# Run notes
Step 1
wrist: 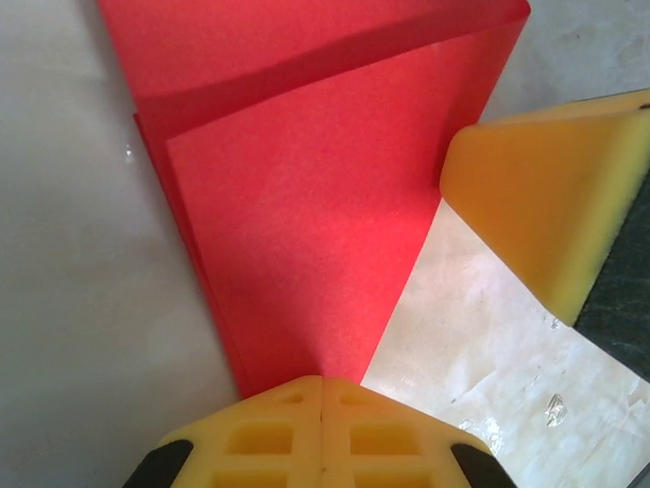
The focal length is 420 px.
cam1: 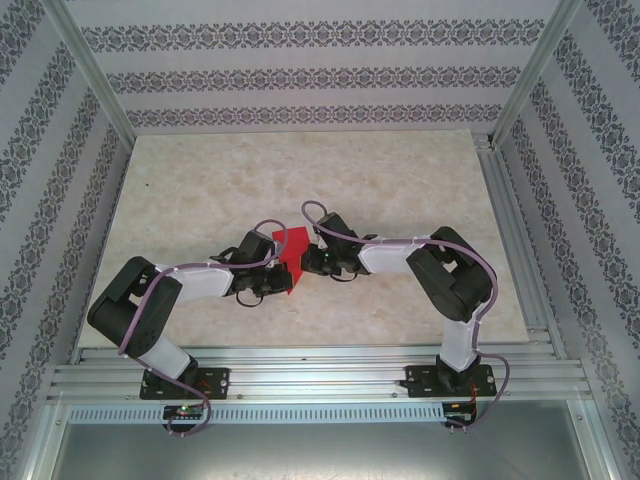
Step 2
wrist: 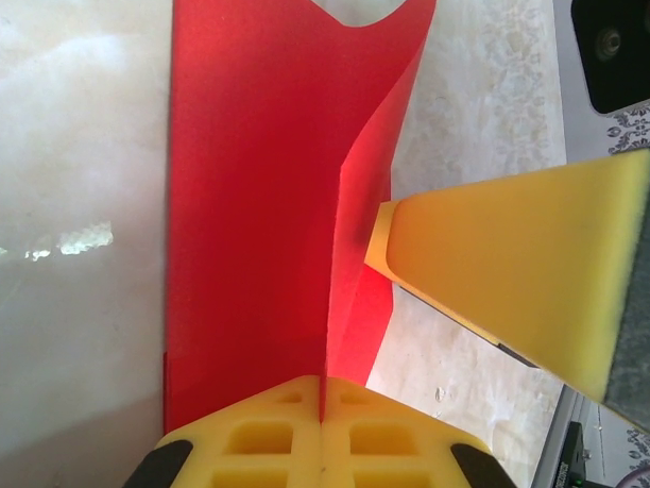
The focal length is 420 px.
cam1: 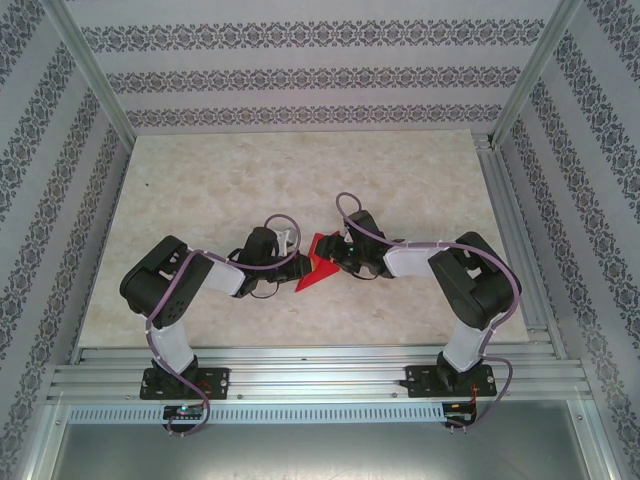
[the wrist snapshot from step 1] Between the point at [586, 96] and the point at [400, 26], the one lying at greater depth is the point at [586, 96].
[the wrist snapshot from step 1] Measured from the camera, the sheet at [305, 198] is eighty-two millimetres away.
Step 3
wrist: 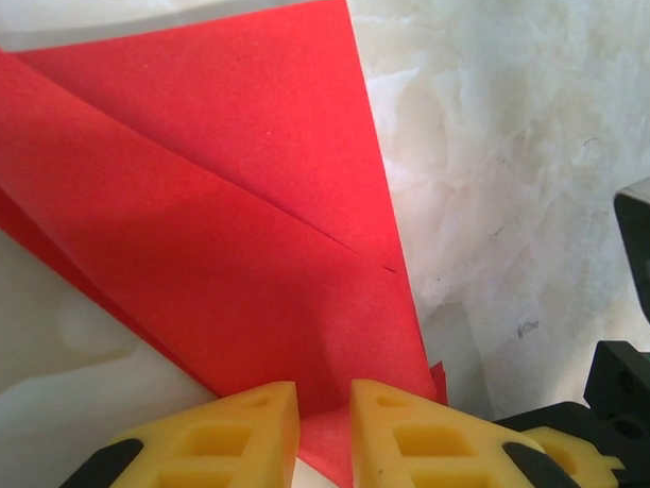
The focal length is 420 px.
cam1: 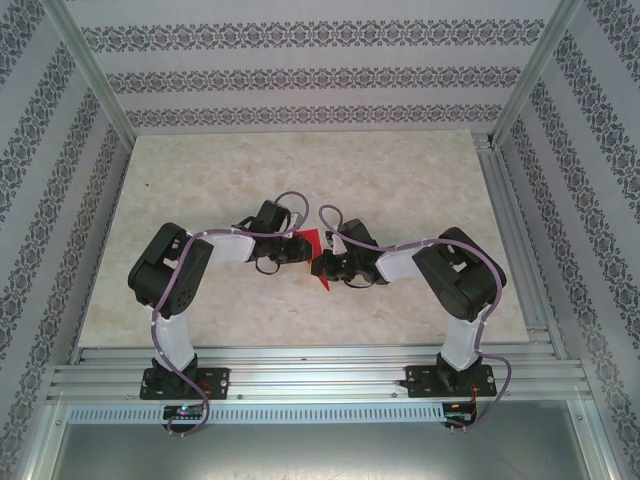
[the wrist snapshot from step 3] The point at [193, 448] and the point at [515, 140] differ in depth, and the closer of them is the point at [193, 448].
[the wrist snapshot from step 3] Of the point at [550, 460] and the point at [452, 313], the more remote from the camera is the point at [452, 313].
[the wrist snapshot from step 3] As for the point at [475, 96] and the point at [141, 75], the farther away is the point at [475, 96].
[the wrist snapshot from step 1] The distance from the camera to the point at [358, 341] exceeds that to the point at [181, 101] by thirty-two millimetres.
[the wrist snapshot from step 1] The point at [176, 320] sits seventy-four millimetres from the camera.
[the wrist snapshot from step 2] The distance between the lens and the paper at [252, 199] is one hundred two millimetres.
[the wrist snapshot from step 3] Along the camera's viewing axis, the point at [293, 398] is eighty-five millimetres out.
